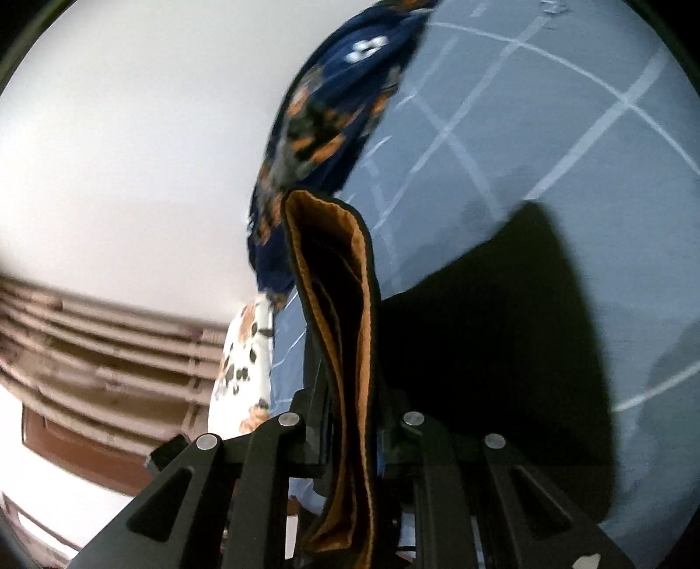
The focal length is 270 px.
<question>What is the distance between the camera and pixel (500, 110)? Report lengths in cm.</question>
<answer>Approximately 14.6 centimetres</answer>
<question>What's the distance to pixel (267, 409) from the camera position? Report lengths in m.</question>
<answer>Approximately 0.784 metres</answer>
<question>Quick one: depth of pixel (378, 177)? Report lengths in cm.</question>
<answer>Approximately 32.9 centimetres</answer>
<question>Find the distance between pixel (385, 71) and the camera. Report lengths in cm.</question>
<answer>Approximately 30.4 centimetres</answer>
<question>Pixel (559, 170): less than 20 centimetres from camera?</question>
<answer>Yes</answer>
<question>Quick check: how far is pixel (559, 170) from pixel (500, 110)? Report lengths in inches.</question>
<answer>Approximately 3.2 inches</answer>
